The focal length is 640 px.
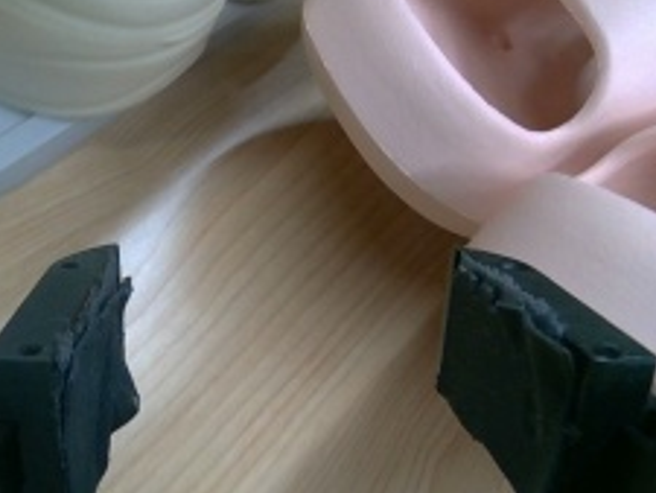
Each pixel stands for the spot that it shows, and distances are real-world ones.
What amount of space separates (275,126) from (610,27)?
111 mm

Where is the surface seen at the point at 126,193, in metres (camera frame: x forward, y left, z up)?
(0.196, 0.064, 0.017)

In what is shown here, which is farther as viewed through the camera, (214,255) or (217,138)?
(217,138)

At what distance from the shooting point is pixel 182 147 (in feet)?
0.704

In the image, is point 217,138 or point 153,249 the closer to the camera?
point 153,249

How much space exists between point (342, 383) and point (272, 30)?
14.6cm

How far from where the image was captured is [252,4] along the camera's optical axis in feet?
0.818

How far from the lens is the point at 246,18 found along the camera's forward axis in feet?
0.824

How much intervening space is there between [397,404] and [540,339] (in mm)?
132

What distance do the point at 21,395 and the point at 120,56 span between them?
0.123m

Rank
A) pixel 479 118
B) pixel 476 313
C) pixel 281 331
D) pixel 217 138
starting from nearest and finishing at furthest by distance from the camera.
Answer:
1. pixel 476 313
2. pixel 479 118
3. pixel 281 331
4. pixel 217 138

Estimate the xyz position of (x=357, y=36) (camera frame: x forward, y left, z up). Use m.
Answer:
(0.180, -0.007, 0.057)

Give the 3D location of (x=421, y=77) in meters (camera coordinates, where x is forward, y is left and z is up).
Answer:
(0.174, -0.023, 0.044)

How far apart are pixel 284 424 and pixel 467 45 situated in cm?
13.4

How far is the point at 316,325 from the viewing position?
209 mm

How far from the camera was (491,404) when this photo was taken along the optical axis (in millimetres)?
96

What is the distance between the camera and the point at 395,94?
17.7 centimetres

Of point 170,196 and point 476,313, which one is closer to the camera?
point 476,313

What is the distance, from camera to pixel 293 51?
262 mm

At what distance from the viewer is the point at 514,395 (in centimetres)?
9.0

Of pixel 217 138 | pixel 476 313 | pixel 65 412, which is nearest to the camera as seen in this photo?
pixel 65 412

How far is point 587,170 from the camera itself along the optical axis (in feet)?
0.618

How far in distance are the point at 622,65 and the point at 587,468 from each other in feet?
0.411
